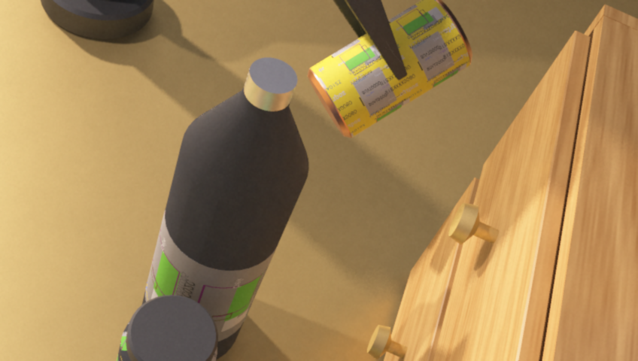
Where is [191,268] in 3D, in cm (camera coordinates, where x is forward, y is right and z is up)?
(62.1, -9.2, -6.3)

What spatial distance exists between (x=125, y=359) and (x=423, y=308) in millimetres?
240

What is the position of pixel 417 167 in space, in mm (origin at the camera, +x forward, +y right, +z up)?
(948, 109, 14)

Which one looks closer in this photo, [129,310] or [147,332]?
[147,332]

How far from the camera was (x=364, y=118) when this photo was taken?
0.69m

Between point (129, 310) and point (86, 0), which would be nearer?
point (129, 310)

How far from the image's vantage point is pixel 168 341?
59.2cm

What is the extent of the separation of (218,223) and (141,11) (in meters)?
0.43

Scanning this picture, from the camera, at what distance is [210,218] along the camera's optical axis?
22.52 inches

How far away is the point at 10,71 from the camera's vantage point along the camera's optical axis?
871 millimetres

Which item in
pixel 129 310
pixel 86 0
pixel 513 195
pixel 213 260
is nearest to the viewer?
pixel 513 195

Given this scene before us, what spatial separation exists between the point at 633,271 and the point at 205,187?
262 mm

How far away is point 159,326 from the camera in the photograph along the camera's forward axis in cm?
59.7

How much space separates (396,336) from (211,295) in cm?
19.6

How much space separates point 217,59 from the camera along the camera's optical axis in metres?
0.96

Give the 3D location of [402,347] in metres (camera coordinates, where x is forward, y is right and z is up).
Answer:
(0.688, 0.067, -0.133)

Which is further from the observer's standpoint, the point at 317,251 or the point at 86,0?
the point at 86,0

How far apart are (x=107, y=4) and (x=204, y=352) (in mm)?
467

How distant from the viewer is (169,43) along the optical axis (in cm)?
95.6

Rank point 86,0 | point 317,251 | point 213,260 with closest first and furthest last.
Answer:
point 213,260
point 317,251
point 86,0

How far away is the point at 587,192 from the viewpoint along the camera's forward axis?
47.9cm

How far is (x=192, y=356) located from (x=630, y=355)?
29.5 centimetres

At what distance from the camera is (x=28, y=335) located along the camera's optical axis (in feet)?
2.33
